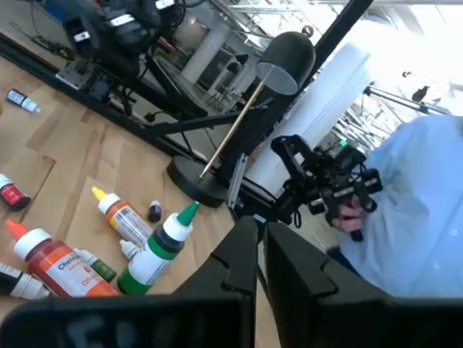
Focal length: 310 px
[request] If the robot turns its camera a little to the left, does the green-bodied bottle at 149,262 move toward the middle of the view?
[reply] yes
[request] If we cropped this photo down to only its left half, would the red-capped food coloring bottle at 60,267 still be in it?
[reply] yes
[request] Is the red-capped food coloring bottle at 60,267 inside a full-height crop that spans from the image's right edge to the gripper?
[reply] no
